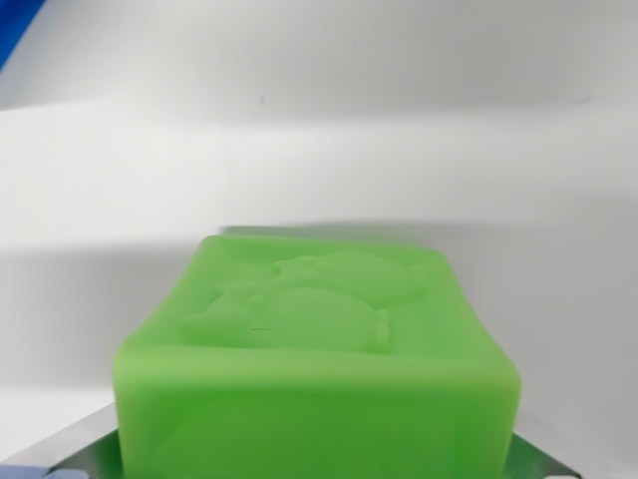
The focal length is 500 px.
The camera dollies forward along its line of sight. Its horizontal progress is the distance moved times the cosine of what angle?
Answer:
73°.
